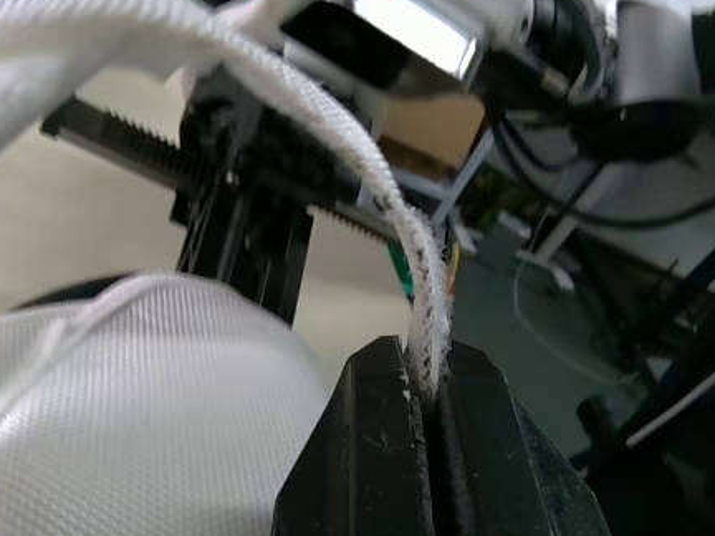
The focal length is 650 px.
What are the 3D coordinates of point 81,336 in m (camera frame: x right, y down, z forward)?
(-0.053, 0.013, 0.124)

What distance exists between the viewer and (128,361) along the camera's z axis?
119 millimetres

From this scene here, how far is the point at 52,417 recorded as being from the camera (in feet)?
0.331

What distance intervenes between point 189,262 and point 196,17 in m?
0.105

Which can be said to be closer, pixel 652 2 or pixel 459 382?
pixel 459 382

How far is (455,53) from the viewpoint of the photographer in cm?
13.7

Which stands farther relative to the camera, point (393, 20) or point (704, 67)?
point (704, 67)

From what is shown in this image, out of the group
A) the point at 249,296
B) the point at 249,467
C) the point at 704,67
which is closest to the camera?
the point at 249,467

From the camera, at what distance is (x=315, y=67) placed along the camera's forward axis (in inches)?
6.85

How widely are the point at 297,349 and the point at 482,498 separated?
0.092m

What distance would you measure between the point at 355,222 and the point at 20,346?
101mm

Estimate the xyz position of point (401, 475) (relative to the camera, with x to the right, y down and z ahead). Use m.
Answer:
(0.004, 0.020, 0.062)

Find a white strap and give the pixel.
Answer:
(151, 25)

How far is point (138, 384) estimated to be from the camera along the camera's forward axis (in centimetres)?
11.4

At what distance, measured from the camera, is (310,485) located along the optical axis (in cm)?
6.3

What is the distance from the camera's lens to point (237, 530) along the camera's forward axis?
9.2cm

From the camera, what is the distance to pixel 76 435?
98 mm
